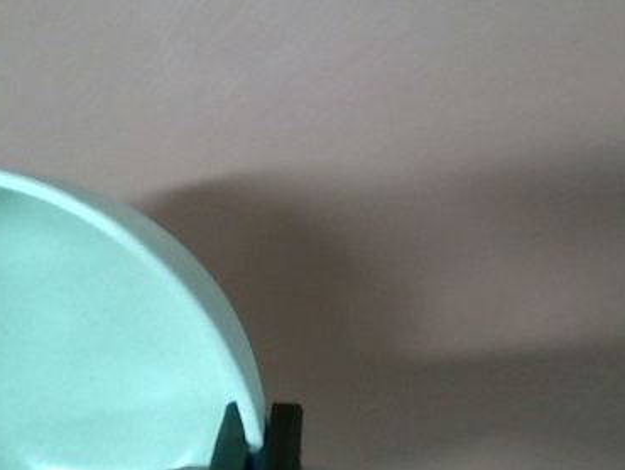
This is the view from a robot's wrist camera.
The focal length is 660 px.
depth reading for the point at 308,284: 9.0 in.
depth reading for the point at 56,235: 7.2 in.
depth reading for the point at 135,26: 8.8 in.
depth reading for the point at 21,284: 7.5 in.
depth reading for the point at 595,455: 8.6 in.
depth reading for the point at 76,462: 8.0 in.
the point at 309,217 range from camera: 8.8 in.
